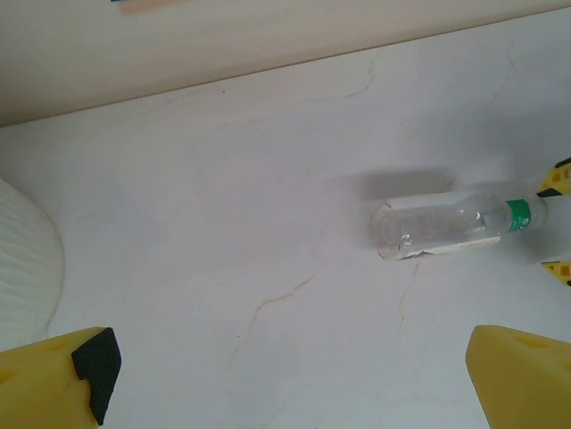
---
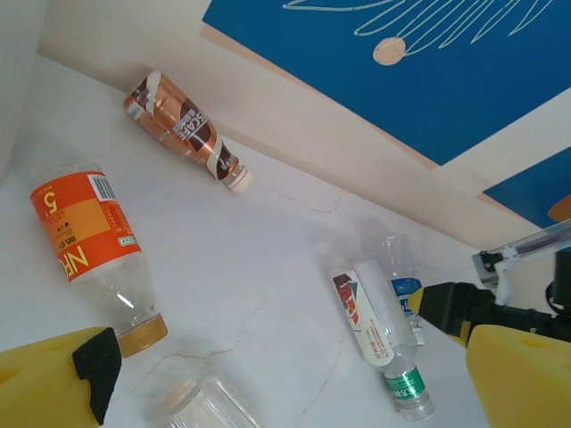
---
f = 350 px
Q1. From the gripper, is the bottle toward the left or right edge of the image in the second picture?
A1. left

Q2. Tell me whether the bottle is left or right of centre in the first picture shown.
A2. right

